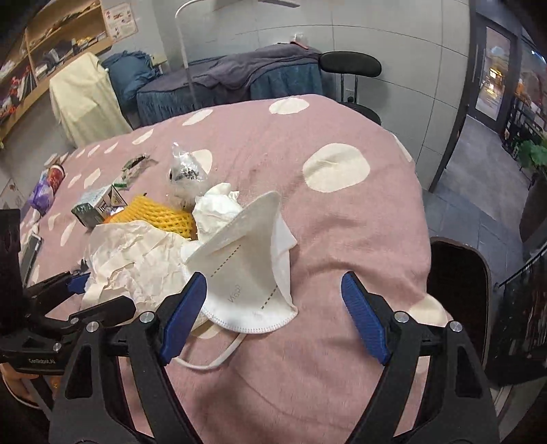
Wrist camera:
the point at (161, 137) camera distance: 37.8 cm.
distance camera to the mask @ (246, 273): 16.5 cm.
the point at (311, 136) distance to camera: 24.4 cm.
